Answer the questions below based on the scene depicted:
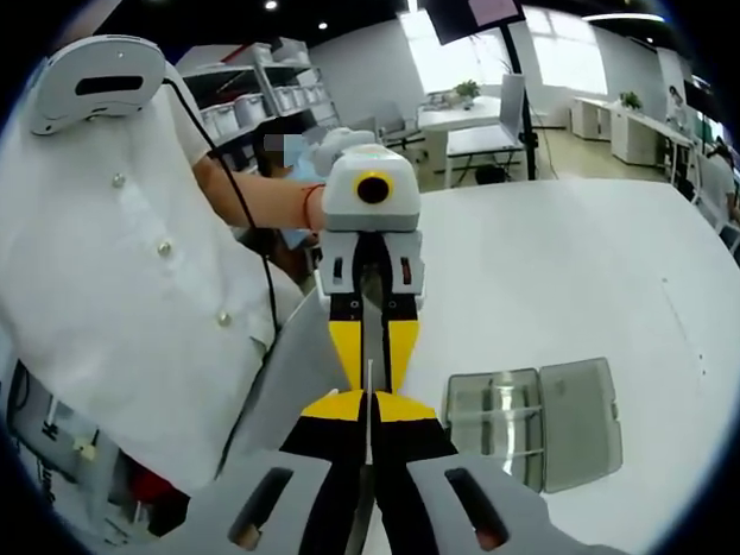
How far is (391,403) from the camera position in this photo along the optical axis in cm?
9.6

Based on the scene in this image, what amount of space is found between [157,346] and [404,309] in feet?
0.62

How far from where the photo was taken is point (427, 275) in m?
0.49

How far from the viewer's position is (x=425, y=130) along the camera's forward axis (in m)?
1.78

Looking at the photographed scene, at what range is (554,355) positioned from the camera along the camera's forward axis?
28.1 cm

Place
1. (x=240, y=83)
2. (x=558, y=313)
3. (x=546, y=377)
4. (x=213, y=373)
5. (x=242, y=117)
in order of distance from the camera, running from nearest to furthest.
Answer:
1. (x=213, y=373)
2. (x=546, y=377)
3. (x=558, y=313)
4. (x=242, y=117)
5. (x=240, y=83)

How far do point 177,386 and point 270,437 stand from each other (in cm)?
13.0

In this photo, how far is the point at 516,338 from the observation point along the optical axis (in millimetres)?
328

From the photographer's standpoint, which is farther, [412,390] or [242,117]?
[242,117]

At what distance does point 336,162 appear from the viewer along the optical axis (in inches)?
6.45

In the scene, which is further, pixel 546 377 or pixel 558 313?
pixel 558 313

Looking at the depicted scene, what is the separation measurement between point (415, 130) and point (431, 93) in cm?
111.0

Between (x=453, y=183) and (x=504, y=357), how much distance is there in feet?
7.30

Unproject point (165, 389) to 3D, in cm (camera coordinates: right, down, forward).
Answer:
(-15.7, 8.6, 13.1)

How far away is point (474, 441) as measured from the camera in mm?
245

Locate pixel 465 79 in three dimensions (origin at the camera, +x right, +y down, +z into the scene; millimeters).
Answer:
(1613, -3372, 3048)

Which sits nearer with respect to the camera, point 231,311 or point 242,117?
point 231,311

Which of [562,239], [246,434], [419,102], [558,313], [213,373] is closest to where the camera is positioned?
[213,373]

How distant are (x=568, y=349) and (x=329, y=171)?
1.274 feet

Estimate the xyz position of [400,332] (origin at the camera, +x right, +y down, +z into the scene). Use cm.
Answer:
(2.0, 3.6, 16.3)

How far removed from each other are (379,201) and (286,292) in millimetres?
183

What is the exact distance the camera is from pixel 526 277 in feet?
1.31

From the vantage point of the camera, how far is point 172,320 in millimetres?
150
